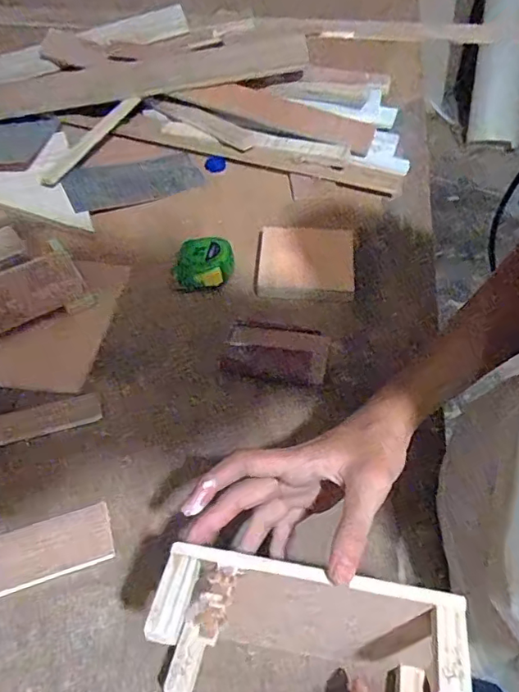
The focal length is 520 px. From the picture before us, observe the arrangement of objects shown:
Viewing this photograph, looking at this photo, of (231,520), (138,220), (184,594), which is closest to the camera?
(184,594)

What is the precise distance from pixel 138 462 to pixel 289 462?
0.673 feet

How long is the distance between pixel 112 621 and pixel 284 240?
0.460 m

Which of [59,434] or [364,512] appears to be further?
[59,434]

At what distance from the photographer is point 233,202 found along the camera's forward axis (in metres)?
0.794

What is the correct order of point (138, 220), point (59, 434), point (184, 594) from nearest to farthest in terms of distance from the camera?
point (184, 594), point (59, 434), point (138, 220)

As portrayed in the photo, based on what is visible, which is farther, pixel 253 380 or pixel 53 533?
pixel 253 380

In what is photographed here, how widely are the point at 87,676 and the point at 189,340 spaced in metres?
0.319

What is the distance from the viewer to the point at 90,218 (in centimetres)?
73.9

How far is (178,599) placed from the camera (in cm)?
30.8

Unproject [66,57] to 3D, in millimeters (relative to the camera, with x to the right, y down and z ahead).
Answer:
(-314, -472, 882)

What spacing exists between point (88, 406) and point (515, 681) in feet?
1.418

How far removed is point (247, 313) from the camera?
59.3cm

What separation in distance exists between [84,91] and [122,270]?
41.5 centimetres

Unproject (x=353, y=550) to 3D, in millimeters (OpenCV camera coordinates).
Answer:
(59, 127, 317)

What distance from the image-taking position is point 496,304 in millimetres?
406

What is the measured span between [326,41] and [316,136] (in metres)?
0.187

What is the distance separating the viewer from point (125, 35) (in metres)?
0.888

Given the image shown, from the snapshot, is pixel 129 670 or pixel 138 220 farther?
pixel 138 220

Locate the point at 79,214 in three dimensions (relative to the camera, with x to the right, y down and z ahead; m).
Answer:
(-0.248, -0.182, 0.740)

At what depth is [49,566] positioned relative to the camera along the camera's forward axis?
1.447 ft

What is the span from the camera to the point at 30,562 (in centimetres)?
44.4

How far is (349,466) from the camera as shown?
34.2 centimetres
